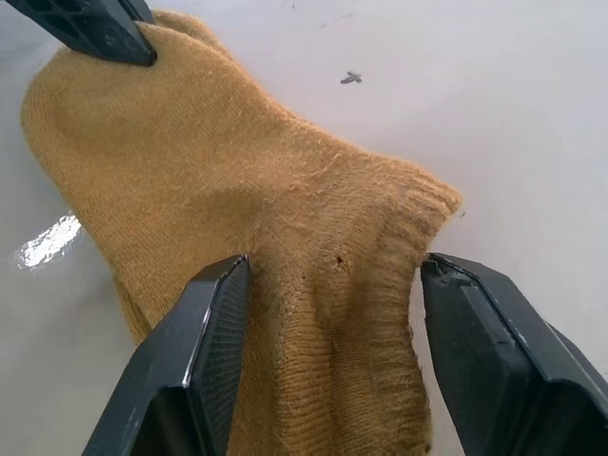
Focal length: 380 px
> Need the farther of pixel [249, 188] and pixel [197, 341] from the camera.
pixel [249, 188]
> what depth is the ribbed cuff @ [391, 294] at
8.8 cm
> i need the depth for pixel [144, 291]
10.3 cm
